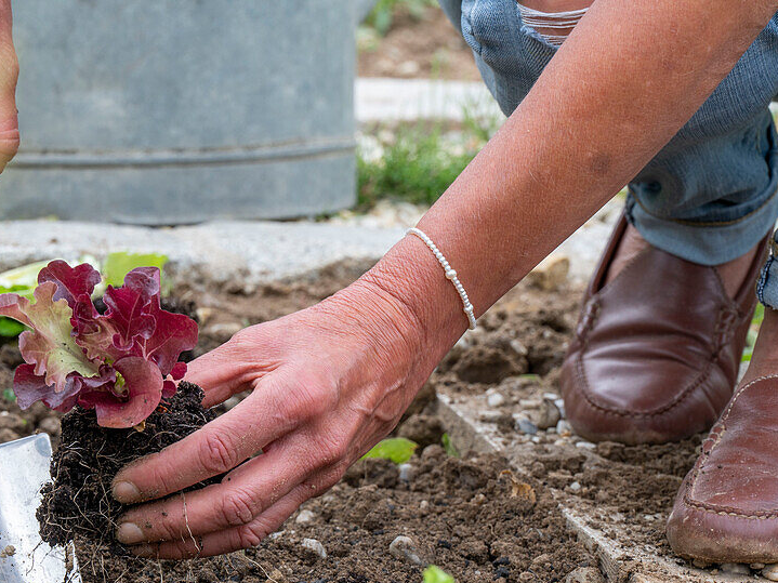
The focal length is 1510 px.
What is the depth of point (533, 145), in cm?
70.4
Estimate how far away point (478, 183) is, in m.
0.717
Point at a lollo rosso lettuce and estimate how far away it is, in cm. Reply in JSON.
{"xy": [96, 343], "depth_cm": 70.6}
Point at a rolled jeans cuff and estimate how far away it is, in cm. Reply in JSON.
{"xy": [708, 234], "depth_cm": 99.9}
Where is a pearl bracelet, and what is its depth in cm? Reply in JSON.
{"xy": [449, 275], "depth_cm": 72.5}
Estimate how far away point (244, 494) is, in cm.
69.4
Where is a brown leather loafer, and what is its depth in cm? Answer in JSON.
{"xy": [656, 348], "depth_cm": 98.3}
